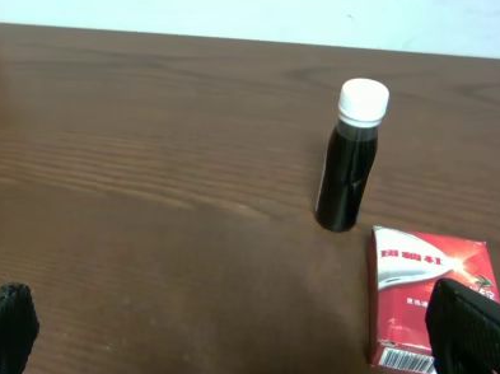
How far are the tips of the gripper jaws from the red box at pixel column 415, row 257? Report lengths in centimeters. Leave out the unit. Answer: 20.5
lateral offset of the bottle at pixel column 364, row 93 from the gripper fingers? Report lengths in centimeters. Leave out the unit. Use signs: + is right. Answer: 8.8
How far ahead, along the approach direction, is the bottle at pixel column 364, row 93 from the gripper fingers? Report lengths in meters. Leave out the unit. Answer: 0.173
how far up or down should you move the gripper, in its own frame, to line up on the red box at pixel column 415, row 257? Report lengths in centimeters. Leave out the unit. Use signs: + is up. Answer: -9.8
